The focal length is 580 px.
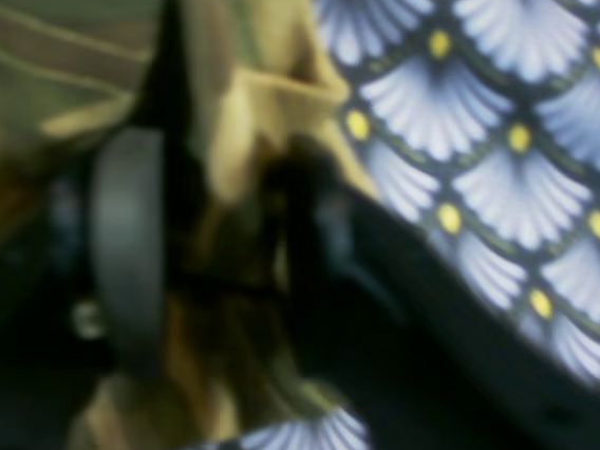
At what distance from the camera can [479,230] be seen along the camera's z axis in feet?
0.448

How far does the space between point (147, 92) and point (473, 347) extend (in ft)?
0.232

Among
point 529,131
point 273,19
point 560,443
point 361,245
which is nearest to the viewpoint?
point 560,443

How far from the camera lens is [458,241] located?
135mm

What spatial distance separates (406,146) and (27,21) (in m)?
0.081

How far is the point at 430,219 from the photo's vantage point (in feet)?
0.436

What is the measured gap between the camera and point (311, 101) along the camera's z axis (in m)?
0.112

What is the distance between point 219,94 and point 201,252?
0.029 metres

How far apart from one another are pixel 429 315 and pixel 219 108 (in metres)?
0.053

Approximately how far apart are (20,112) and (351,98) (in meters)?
0.067

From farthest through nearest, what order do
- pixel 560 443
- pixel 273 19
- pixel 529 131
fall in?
1. pixel 529 131
2. pixel 273 19
3. pixel 560 443

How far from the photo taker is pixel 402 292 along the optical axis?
0.077m

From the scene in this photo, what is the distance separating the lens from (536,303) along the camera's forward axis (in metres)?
0.142

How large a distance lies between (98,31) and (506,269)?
10.2cm

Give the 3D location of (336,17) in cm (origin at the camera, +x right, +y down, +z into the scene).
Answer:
(0.7, -4.4, 12.4)

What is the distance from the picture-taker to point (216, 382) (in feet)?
0.367

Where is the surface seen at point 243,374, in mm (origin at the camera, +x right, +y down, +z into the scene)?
(-11, 29, 113)

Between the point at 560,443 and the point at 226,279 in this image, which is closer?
the point at 560,443

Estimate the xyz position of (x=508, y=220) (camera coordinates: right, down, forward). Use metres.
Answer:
(0.046, -0.001, 0.138)

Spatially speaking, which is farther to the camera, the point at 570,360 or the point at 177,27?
the point at 570,360

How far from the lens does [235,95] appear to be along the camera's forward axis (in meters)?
0.103

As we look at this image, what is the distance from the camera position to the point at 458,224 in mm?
135

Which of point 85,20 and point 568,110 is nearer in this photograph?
point 85,20
